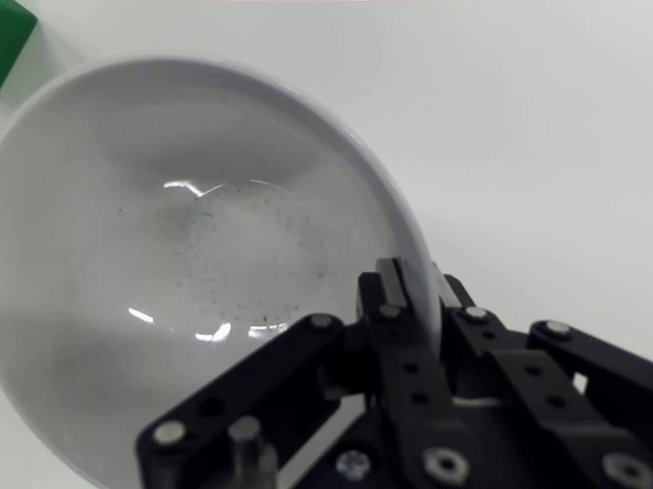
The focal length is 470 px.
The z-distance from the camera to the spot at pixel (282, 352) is 0.11 meters.
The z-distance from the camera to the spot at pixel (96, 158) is 0.18 meters.
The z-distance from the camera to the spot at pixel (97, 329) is 0.20 meters.
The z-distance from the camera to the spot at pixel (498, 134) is 0.29 meters.
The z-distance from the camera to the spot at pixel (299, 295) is 0.22 meters.
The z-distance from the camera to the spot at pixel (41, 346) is 0.18 meters.
